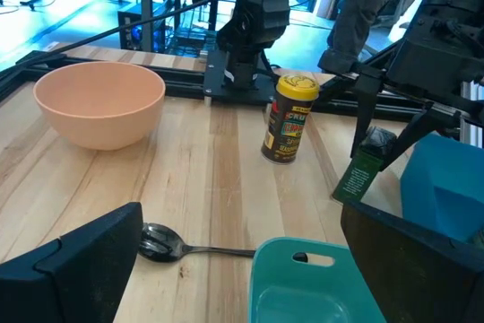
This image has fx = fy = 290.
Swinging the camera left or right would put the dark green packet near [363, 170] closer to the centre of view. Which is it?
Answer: Right
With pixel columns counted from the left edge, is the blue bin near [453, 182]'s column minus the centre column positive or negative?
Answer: Positive
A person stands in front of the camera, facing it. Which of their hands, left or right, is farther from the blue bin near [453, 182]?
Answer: Right
